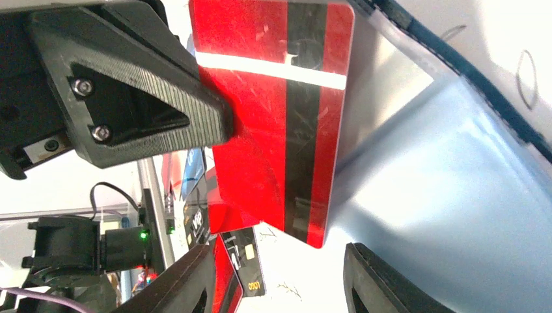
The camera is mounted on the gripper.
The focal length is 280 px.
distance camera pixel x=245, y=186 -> 11.5cm
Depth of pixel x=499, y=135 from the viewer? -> 7.0cm
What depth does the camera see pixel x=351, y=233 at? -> 11.0cm
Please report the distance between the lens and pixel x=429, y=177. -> 8.4cm
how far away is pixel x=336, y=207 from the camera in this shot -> 11.7cm
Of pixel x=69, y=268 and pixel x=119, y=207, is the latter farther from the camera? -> yep
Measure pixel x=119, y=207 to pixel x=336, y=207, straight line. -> 73.2cm
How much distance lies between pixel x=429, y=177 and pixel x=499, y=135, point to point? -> 2.1cm
